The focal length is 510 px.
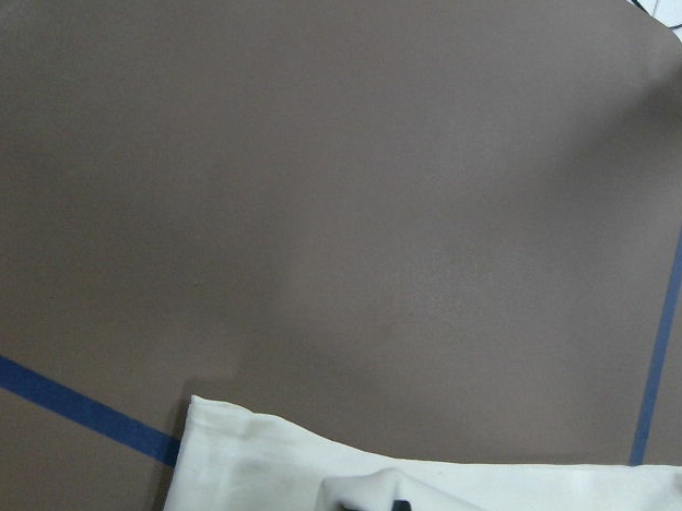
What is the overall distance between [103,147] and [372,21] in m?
0.162

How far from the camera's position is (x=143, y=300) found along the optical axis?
0.702 feet

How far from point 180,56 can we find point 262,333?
137 mm

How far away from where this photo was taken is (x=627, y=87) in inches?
14.03

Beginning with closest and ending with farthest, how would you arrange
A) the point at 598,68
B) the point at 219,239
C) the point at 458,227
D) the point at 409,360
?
the point at 219,239 → the point at 409,360 → the point at 458,227 → the point at 598,68

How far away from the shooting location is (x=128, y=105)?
229 millimetres

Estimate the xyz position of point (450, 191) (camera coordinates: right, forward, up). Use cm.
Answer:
(6.1, 28.4, 3.6)

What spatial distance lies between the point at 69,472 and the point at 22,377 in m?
0.040

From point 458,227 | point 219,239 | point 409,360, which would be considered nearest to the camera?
point 219,239

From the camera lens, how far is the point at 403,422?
244mm

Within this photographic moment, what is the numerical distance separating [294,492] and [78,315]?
4.56 inches

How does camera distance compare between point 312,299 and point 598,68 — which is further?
point 598,68

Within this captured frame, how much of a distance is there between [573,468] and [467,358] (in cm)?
8.7

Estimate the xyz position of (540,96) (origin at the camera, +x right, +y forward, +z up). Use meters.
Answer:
(0.127, 0.324, 0.102)

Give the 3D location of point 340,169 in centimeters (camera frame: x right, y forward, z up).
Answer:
(0.0, 26.0, 4.4)

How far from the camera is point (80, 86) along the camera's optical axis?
22.3 cm

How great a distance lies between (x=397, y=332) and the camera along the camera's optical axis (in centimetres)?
25.3

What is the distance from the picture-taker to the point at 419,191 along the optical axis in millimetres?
276

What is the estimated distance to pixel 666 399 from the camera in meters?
0.311

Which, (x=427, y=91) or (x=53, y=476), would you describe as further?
(x=427, y=91)

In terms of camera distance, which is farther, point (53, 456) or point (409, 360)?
point (409, 360)

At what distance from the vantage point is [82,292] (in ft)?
0.677

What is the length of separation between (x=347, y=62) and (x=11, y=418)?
8.86 inches
